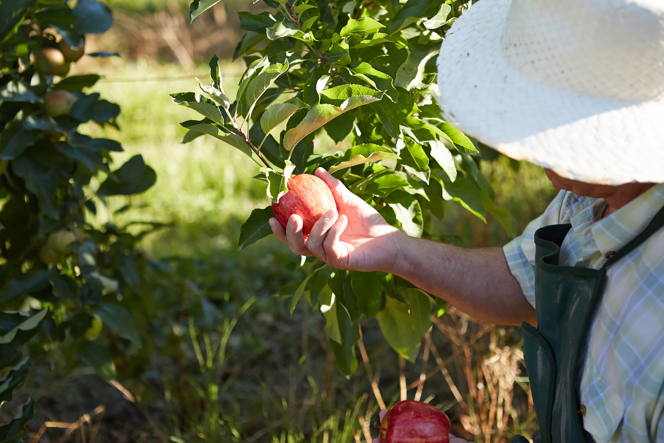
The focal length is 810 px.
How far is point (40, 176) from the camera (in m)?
1.227
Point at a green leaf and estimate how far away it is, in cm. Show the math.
Location: (330, 111)
Edge pixels: (283, 139), (368, 88)
Apparent size = sqrt((368 - 283)**2 + (139 - 88)**2) = 99 px
Real size ~ 11.2 cm
Distance from the camera = focal length * real size / apparent size = 810 * 11.2 / 99 = 91.6 cm
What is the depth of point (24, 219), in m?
1.305
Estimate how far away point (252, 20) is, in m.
1.010
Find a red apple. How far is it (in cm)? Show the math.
Location: (304, 201)
Edge pixels: (277, 218), (328, 187)
Apparent size = sqrt((328 - 277)**2 + (218 - 187)**2) = 60 px
Real size ~ 6.9 cm
Distance from the camera = focal length * real size / apparent size = 810 * 6.9 / 60 = 93.2 cm
